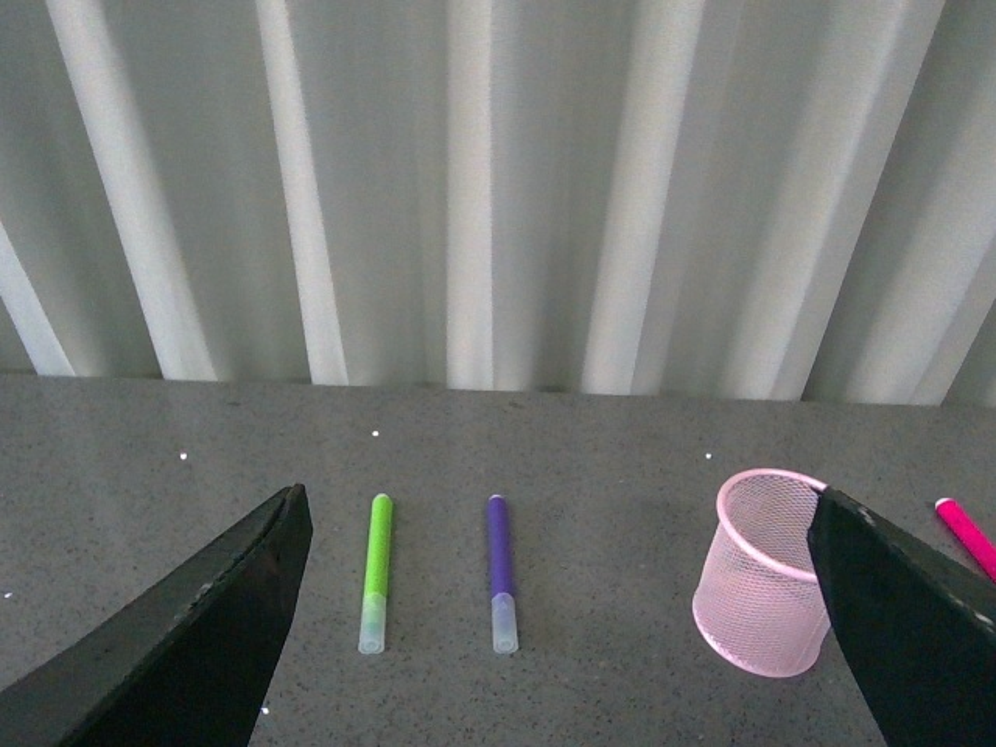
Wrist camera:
Question: Which direction along the image's vertical axis must the gripper shift to point at the purple pen @ 500,540?
Answer: down

Question: L/R offset to the purple pen @ 500,540 from the tips?
Answer: left 0.007 meters

Question: find the forward offset of the purple pen @ 500,540 from the fingertips along the approach axis
Answer: 0.264 meters

